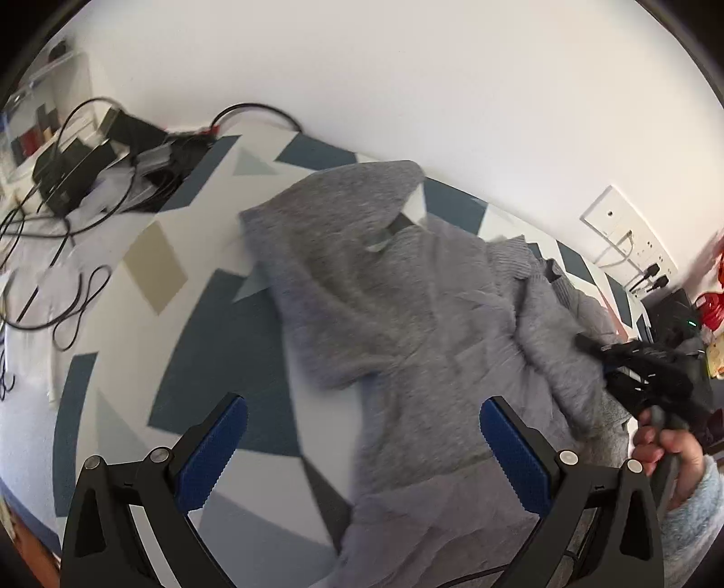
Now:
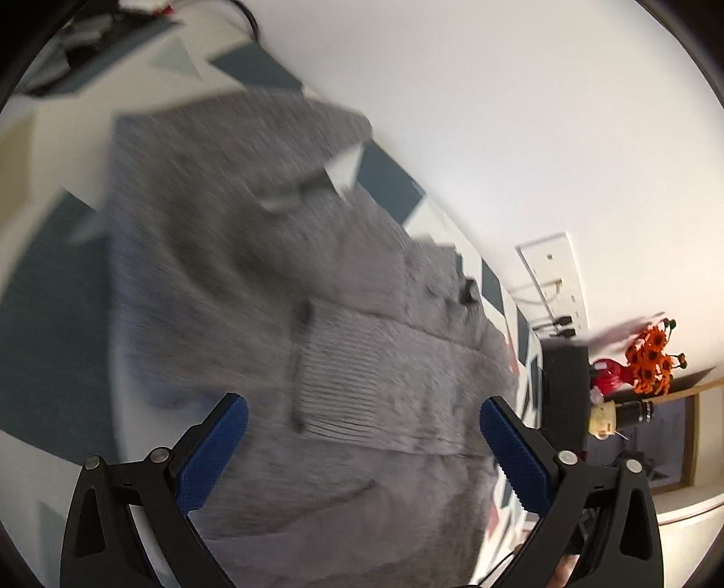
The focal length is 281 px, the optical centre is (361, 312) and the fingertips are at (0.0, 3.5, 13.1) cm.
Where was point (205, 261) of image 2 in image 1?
[343, 290]
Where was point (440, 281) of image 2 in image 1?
[521, 267]
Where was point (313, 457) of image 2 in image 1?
[452, 421]
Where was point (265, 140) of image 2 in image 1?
[349, 204]
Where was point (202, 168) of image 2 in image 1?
[316, 234]
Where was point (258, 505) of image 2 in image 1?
[412, 465]
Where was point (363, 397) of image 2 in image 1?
[485, 367]
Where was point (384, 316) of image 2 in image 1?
[484, 305]
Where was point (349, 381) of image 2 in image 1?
[471, 356]
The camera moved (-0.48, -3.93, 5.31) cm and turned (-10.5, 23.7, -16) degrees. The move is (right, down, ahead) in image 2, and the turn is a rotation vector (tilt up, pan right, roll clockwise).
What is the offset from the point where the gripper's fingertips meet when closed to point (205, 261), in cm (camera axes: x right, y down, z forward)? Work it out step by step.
In image 1: (343, 290)
Lens distortion: too large to triangulate
Depth ≈ 12.1 cm
Right of the camera ≈ -7.7 cm
Down from the camera ≈ -2.5 cm
From the fingertips = (right, down, depth) - fingertips = (-7.7, -2.5, 12.1) - (0.0, 3.5, 13.1) = (-7.7, -6.0, -1.0) cm
Between the fingers? no
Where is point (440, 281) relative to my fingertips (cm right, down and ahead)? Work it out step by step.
In image 1: (521, 267)
Lens distortion: too large to triangulate
Depth ≈ 26.6 cm
Right of the camera ≈ 7.8 cm
Down from the camera ≈ -3.0 cm
From the fingertips = (right, down, depth) - fingertips = (7.8, -3.0, 26.6) - (0.0, 3.5, 13.1) = (7.8, -6.5, 13.5) cm
Between the fingers? no
